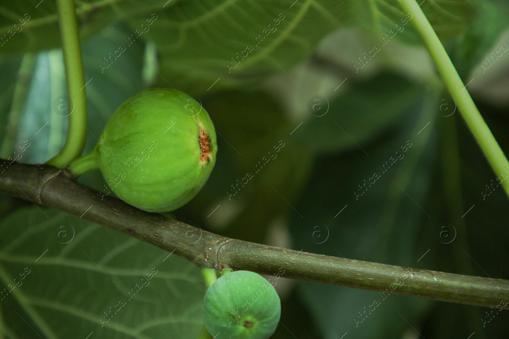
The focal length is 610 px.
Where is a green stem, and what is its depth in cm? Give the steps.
Pixel: (84, 163)
Edge pixels: (72, 172), (96, 155)
Size in the image = √((96 - 72)² + (172 - 155)²) = 29 px
Real size ≈ 1.1 cm
Distance = focal length × real size / size in the image = 610 × 1.1 / 29 = 23.1 cm
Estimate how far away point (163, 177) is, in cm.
20.5
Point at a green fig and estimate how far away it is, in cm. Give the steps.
Pixel: (155, 150)
Edge pixels: (77, 175), (211, 121)
Size in the image = √((211 - 77)² + (175 - 121)²) = 144 px
Real size ≈ 4.9 cm
Distance = focal length × real size / size in the image = 610 × 4.9 / 144 = 20.8 cm
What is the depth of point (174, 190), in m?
0.209
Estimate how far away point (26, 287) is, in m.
0.277
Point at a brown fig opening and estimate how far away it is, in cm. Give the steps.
Pixel: (204, 145)
Edge pixels: (202, 127), (205, 162)
Size in the image = √((205 - 202)² + (162 - 127)²) = 35 px
Real size ≈ 1.2 cm
Distance = focal length × real size / size in the image = 610 × 1.2 / 35 = 20.9 cm
